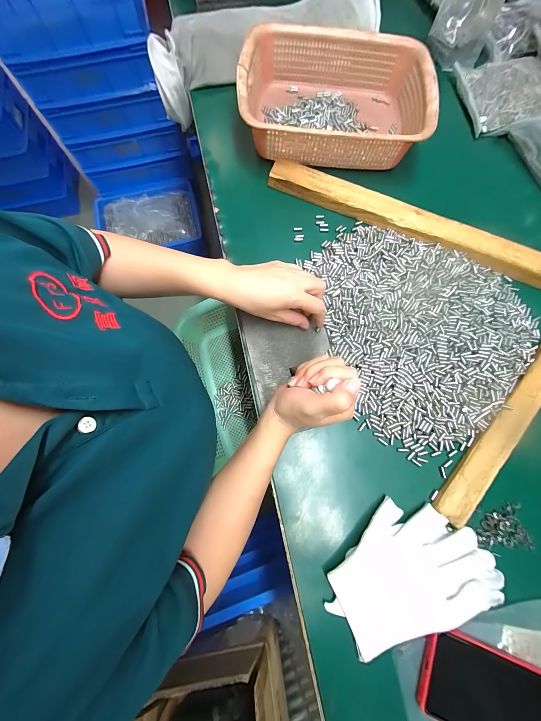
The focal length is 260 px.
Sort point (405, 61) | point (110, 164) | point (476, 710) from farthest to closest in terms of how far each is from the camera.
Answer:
point (110, 164) > point (405, 61) > point (476, 710)

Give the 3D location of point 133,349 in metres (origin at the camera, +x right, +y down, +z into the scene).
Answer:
(-0.117, -0.009, 0.224)

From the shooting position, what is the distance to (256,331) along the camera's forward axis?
36.5 cm

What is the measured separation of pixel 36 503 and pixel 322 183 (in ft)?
1.61

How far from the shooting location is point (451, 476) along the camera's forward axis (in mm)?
318

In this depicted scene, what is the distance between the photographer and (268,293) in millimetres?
306

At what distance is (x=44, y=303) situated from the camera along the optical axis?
0.19 metres

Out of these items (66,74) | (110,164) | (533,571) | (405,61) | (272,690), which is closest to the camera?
(533,571)

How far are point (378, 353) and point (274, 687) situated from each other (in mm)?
523

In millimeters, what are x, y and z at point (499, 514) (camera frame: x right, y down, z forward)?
(270, 182, 309)

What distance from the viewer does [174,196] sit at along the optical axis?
1103mm

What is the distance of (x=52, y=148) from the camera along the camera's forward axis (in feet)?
3.76

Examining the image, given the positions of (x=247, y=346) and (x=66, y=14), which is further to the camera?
(x=66, y=14)

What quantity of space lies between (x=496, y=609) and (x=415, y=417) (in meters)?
0.21

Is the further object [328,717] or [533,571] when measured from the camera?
[533,571]

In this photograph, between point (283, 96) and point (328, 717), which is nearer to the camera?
point (328, 717)

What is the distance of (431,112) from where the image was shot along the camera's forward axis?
382 millimetres

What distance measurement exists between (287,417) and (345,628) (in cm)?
23.3

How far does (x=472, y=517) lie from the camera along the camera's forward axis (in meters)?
0.31

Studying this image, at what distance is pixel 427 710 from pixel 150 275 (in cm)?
53.5

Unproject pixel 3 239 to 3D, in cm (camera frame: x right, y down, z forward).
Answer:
(-20.4, -9.3, 20.1)

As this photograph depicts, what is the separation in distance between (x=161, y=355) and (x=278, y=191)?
14.05 inches

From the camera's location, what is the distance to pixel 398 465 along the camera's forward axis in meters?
0.32
